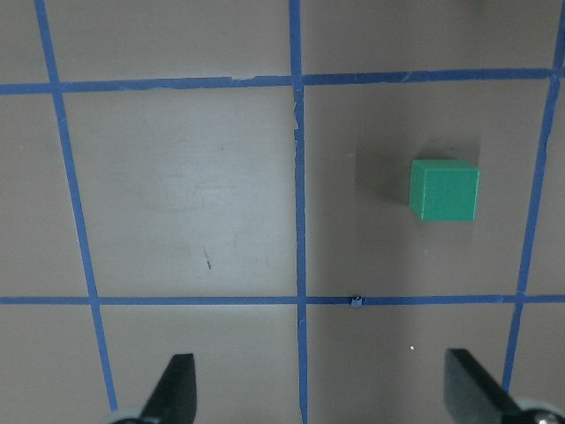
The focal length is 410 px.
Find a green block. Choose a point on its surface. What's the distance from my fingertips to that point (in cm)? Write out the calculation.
Where the fingertips would meet: pixel (316, 360), depth ≈ 16.0 cm
Green block: pixel (444, 185), depth ≈ 36.7 cm
Ahead = object depth − fingertip depth = 36.7 − 16.0 = 20.7 cm
Right of the fingertips ≈ 13.1 cm
Down from the fingertips ≈ -8.3 cm
Total distance = √(ahead² + right² + down²) = √(20.7² + 13.1² + (-8.3)²) = 25.9 cm
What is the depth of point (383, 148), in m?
0.41
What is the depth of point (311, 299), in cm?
46.3
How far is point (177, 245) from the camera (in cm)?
45.1
